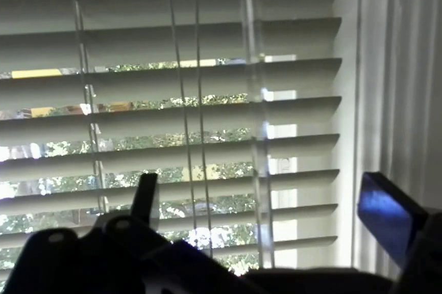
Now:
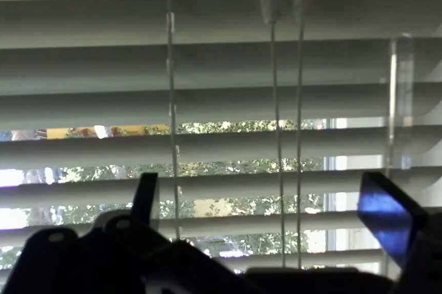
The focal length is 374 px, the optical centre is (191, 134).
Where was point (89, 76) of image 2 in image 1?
[2, 18]
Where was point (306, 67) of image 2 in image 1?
[208, 5]
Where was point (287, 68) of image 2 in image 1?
[190, 7]
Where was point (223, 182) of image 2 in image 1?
[140, 117]
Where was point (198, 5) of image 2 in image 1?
out of view
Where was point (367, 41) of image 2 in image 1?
out of view
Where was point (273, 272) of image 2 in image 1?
on the gripper
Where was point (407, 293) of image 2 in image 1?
on the gripper
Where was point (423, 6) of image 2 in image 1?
out of view
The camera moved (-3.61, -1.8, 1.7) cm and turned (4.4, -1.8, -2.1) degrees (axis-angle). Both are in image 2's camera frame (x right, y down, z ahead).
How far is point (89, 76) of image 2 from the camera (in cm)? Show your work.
Match in image 1: (2, 18)
Lens distortion: small
With the camera's turn undone = (2, 18) rotated by (-4.4, 1.8, 2.1) degrees = (24, 44)
Shift in x = 24 − 89 = -65 px
Pixels from centre = 24 − 191 = -167 px
Depth = (focal length × move right − pixels from centre × move ahead) ÷ shift = (374 × (-3.61) − (-167) × 1.7) ÷ (-65) = (-1350.14 − (-283.9)) ÷ (-65) = -1066.24 ÷ (-65) = 16.4 cm
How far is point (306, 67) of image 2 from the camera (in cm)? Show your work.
Match in image 1: (208, 5)
Lens distortion: small
With the camera's turn undone = (208, 5) rotated by (-4.4, 1.8, 2.1) degrees = (223, 37)
Shift in x = 223 − 306 = -83 px
Pixels from centre = 223 − 191 = 32 px
Depth = (focal length × move right − pixels from centre × move ahead) ÷ shift = (374 × (-3.61) − 32 × 1.7) ÷ (-83) = (-1350.14 − 54.4) ÷ (-83) = -1404.54 ÷ (-83) = 16.9 cm
